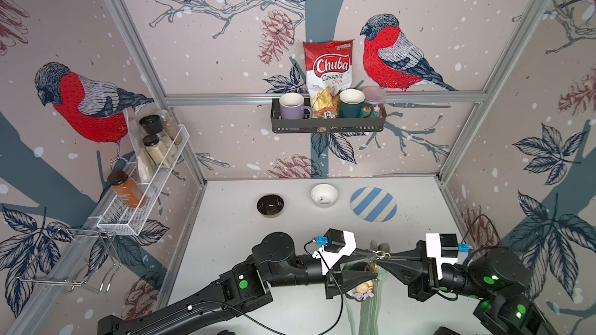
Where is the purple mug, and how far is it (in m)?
(292, 107), 0.821 m
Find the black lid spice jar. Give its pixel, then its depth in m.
(152, 125), 0.784 m
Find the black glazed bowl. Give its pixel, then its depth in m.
(270, 206), 1.083 m
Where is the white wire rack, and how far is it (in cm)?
(135, 207), 66.3 cm
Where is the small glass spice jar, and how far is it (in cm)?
(169, 124), 85.4 cm
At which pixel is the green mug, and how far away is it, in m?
(351, 105), 0.812 m
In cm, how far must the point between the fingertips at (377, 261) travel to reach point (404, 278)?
6.3
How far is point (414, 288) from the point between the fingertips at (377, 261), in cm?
8.3
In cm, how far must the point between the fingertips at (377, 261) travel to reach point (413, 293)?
8.6
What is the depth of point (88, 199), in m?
0.669
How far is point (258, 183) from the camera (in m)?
1.242
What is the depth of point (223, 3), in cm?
75.1
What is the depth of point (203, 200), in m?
1.154
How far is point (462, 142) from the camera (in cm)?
109.1
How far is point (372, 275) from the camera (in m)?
0.478
